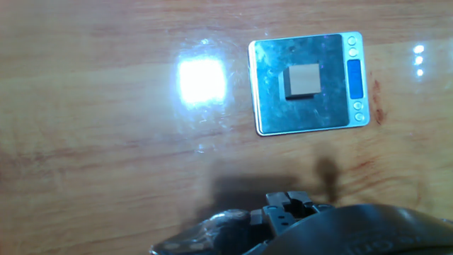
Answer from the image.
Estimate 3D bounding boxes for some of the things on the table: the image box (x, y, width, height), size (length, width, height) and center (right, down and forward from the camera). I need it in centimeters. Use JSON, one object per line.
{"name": "silver digital scale", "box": [248, 32, 121, 104], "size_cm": [12.7, 10.4, 4.6], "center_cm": [9.2, -4.8, 34.4]}

